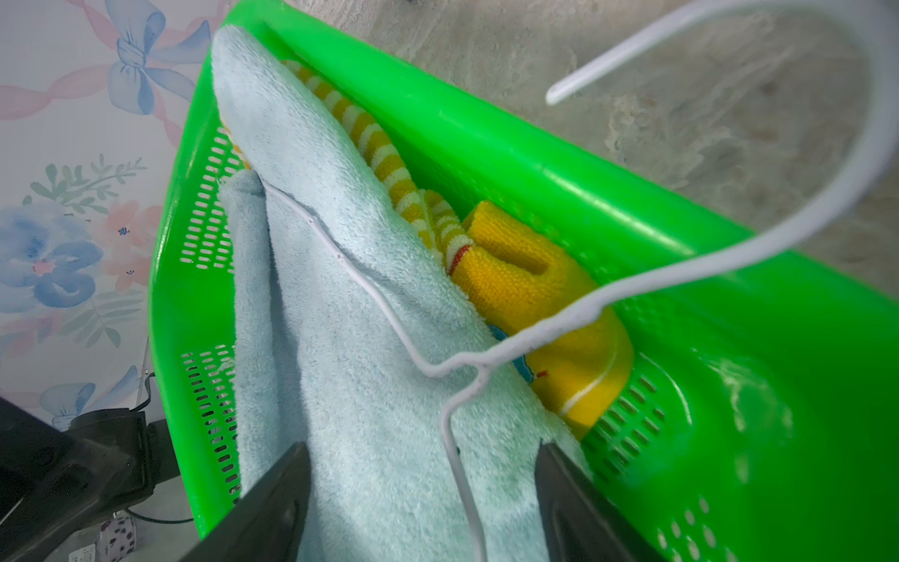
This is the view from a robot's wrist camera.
(1) lateral delta fingertips to the bright green plastic basket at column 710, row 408
Measure in metres.
Solution: 0.106 to the right
(2) Is the gripper going to be short of the bright green plastic basket even after moving 0.05 meters in the direction it points?
Solution: nope
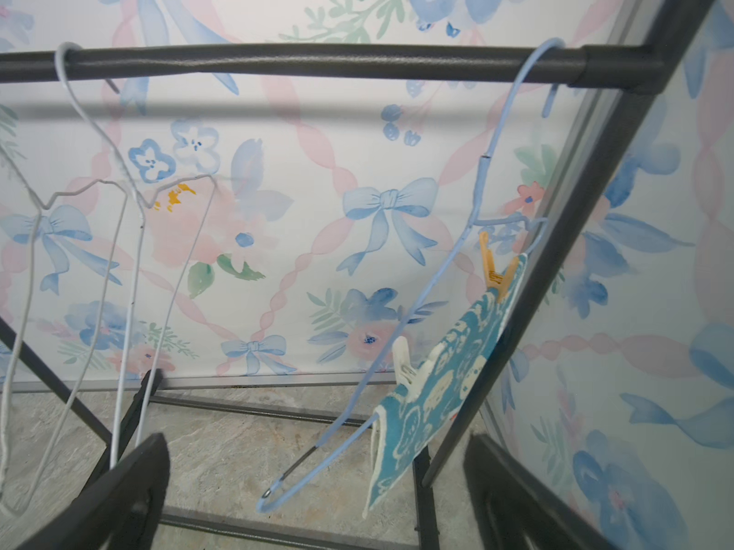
(3) lateral delta fingertips to the blue bunny towel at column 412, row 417
Measure in metres.
Solution: 0.079 to the right
(4) Is the gripper going to be short of the blue bunny towel even after moving 0.09 meters in the direction it points?
Solution: yep
